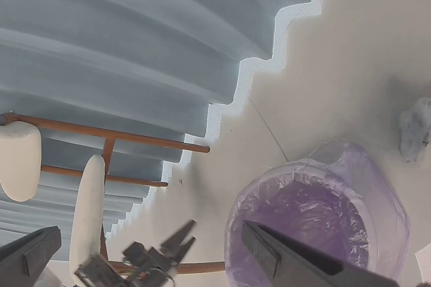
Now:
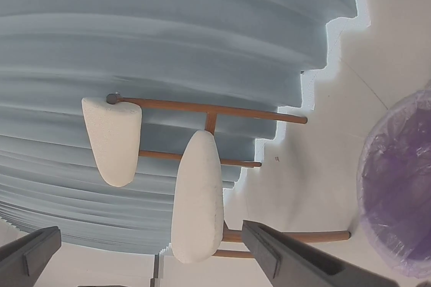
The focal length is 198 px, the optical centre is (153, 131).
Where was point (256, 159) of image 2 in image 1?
[162, 179]
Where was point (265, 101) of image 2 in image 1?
[170, 127]
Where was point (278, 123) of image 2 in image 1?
[181, 150]
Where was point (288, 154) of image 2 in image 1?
[190, 178]
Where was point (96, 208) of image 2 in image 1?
[8, 215]
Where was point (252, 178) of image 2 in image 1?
[160, 196]
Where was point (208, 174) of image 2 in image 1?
[89, 206]
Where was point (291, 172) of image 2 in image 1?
[191, 197]
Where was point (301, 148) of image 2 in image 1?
[201, 175]
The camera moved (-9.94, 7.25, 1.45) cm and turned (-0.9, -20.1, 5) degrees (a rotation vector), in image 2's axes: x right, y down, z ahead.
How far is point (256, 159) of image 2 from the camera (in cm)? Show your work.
In image 1: (162, 179)
Lens distortion: too large to triangulate
Estimated depth ≈ 92.5 cm
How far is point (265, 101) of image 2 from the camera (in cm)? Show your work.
In image 1: (170, 127)
Lens distortion: too large to triangulate
Estimated depth ≈ 65.1 cm
